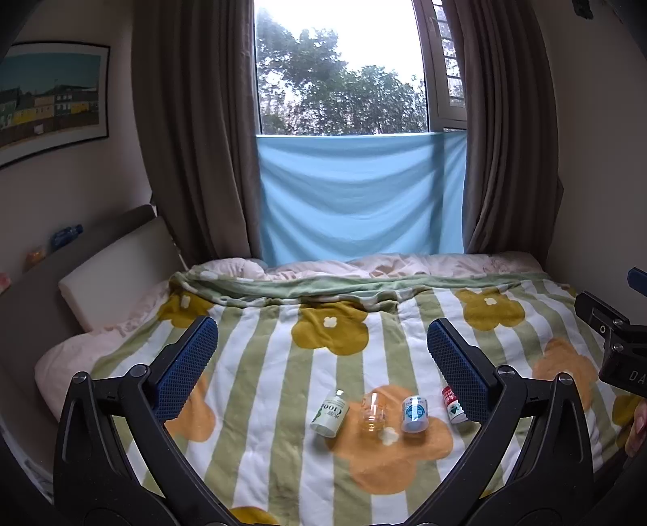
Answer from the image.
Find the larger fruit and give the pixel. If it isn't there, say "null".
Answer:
null
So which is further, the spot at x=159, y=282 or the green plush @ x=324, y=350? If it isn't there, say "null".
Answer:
null
Give the pixel coordinates of a bed. If it isn't there, say "null".
Answer:
x=259, y=445
